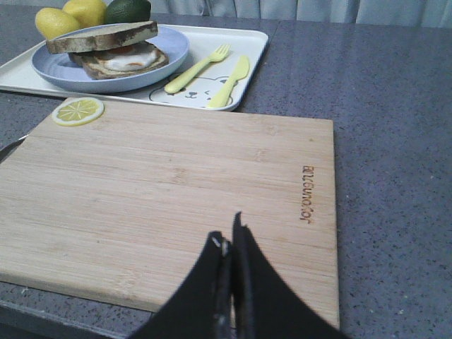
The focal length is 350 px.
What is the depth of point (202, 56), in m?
0.559
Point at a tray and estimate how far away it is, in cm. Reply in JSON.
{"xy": [19, 77], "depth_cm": 52.2}
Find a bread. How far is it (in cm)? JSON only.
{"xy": [102, 38], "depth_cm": 44.2}
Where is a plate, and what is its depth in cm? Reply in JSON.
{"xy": [55, 68], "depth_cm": 50.8}
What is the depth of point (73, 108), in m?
0.412
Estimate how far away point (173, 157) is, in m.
0.346
